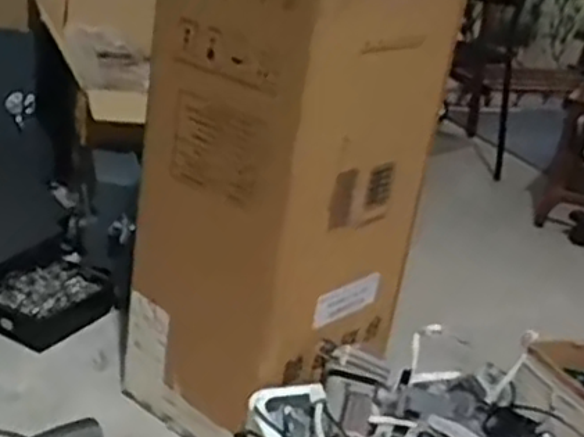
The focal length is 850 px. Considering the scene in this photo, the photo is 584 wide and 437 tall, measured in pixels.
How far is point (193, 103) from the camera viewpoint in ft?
4.010

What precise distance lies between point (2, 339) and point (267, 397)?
63.2cm

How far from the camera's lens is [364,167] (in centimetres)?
128.2

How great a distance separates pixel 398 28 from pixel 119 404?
2.634ft

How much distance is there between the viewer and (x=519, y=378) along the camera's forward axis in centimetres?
126.1

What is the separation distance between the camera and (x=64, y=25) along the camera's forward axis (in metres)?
2.251

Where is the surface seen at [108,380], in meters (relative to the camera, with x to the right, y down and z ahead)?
(-0.334, 0.296, 1.540)

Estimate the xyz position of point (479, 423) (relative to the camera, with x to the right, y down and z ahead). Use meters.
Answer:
(0.263, 0.289, 1.227)

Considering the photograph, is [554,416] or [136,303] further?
[136,303]

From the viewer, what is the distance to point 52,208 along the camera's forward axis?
5.727ft

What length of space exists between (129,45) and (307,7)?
1.299 metres

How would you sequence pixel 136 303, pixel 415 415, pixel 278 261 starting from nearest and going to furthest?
pixel 415 415, pixel 278 261, pixel 136 303

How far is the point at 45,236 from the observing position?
169.7 cm

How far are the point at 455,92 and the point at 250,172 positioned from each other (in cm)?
173.7

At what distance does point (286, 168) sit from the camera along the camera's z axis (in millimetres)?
1207

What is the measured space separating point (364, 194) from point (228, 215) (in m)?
0.207

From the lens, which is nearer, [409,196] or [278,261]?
[278,261]

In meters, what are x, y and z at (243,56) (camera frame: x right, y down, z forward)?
(-0.066, -0.220, 1.146)

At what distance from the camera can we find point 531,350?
1.260 m

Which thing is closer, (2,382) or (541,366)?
(541,366)

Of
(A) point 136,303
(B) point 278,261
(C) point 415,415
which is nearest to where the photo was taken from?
(C) point 415,415

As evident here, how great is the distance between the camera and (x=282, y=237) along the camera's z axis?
4.114 ft

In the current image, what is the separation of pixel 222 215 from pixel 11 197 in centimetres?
68.6
